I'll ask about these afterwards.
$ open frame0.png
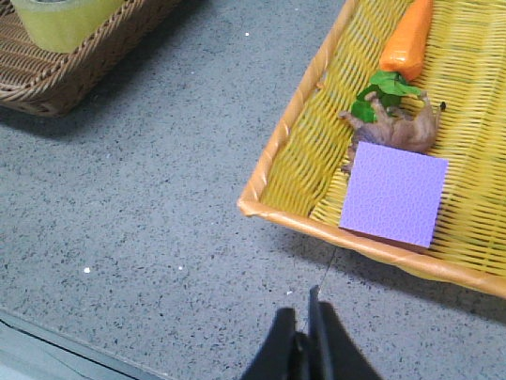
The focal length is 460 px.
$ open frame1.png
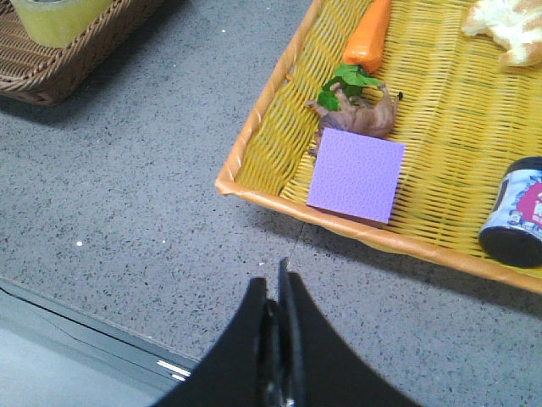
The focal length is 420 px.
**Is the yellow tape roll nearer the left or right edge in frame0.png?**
left

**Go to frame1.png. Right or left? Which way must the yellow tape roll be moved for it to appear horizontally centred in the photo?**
right

